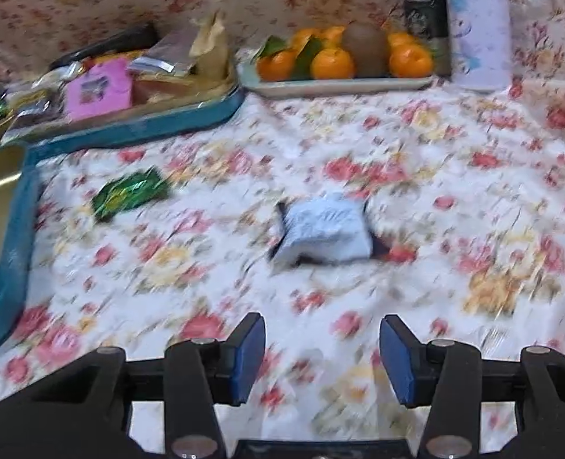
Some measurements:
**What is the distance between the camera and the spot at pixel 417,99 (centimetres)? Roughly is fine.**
37 cm.

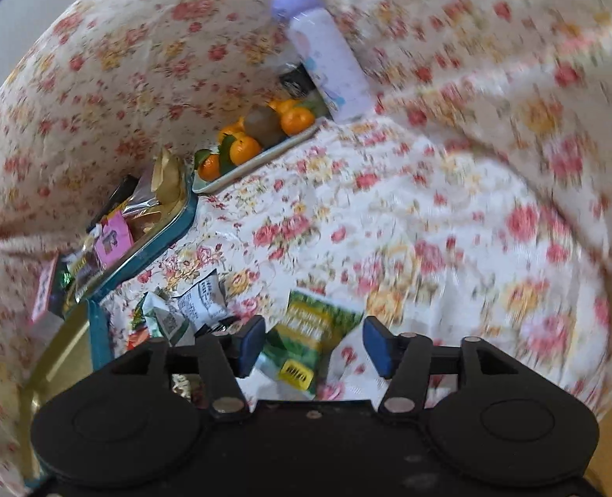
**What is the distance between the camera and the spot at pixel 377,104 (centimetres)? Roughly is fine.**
32 cm.

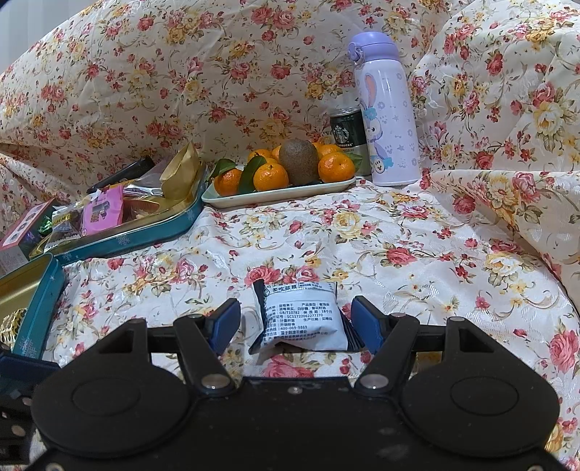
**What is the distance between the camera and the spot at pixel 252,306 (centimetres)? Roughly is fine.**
18 cm.

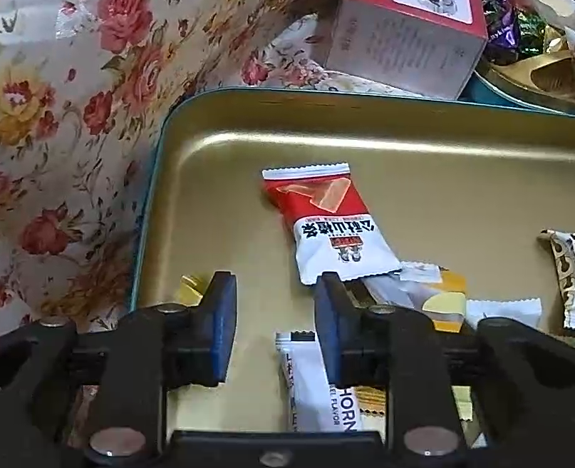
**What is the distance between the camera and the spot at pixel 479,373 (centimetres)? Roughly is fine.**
9 cm.

